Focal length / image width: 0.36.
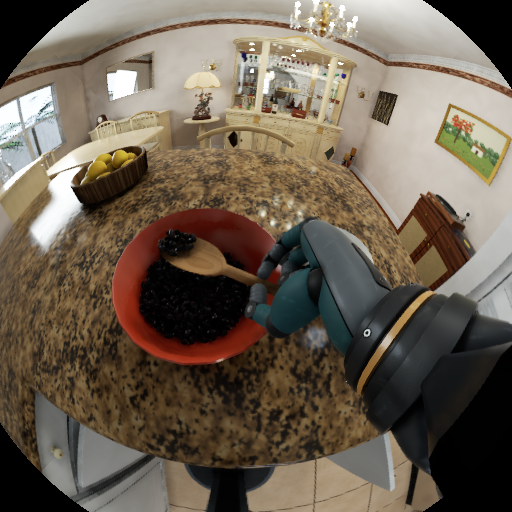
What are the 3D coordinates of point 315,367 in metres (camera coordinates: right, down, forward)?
(0.083, 0.155, 0.214)

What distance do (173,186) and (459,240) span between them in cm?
192.8

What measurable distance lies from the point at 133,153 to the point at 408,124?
3.12 m

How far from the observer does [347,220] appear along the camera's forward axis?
1.410 ft

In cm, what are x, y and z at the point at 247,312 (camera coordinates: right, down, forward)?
(-0.7, 4.9, 15.5)

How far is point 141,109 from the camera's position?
203.4cm

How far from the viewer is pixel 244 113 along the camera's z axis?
1.99 metres

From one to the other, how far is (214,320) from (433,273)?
185.9cm

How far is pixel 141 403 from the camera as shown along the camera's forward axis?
15.3 centimetres

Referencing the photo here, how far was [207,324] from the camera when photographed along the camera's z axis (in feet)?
0.70

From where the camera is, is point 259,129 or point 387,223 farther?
point 259,129

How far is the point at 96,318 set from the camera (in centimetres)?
21.0

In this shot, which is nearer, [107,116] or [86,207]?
[86,207]

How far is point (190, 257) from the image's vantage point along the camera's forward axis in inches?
7.51

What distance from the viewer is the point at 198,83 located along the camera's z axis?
1564 millimetres

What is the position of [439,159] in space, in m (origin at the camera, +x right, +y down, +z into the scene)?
(2.122, -1.116, 1.143)

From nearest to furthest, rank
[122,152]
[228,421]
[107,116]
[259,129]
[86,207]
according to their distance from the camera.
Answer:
[228,421], [86,207], [122,152], [259,129], [107,116]

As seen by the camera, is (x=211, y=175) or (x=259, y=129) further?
(x=259, y=129)

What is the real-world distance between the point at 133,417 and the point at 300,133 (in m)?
3.00

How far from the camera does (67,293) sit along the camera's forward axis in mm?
219

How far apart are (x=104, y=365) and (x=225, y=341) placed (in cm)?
19.7

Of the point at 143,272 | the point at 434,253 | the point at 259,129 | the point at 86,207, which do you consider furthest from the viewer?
the point at 434,253

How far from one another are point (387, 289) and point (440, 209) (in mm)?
1915
